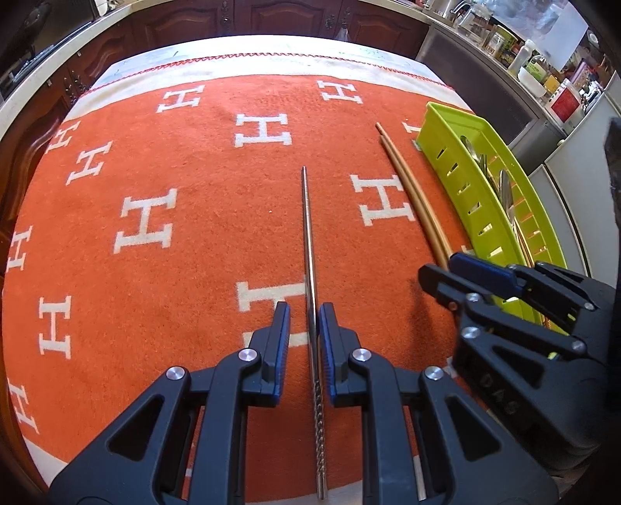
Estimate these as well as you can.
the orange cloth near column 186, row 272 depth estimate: 128 millimeters
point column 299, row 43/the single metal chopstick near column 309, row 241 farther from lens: point column 299, row 43
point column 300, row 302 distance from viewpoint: 132 millimeters
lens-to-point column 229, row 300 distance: 126 millimeters
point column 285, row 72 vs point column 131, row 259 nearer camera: point column 131, row 259
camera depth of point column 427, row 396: 57 millimeters
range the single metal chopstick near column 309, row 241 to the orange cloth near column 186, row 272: 76 millimeters
